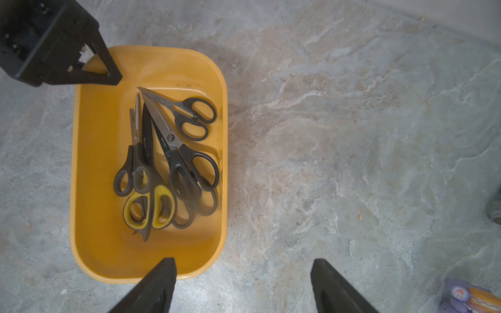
* **sideways offset of the yellow box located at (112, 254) from fingertips (centimeters):** 17 to the left
* **TCP move to the large scissors located at (181, 119) (L/R, U/D, F/B) (centimeters):** 9 to the left / 3 up / 20 forward
* **jaw tips to the yellow box forward along the tool axis (centimeters):** 9
